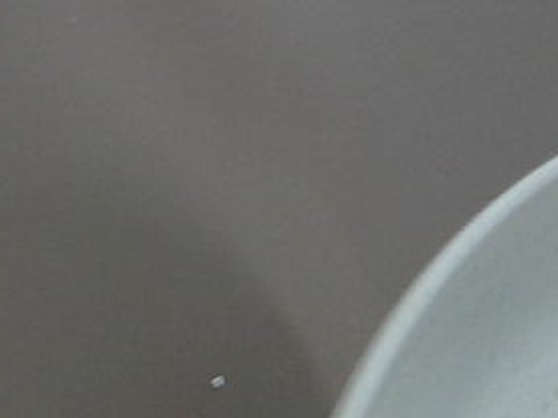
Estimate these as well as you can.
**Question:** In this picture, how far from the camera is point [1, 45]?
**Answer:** approx. 32.7 cm

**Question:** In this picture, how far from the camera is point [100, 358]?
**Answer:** approx. 31.2 cm

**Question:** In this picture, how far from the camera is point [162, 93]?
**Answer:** approx. 33.9 cm

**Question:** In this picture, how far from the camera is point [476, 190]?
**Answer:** approx. 36.4 cm

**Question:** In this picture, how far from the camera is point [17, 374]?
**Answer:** approx. 30.4 cm

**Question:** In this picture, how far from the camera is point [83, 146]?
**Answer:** approx. 32.7 cm

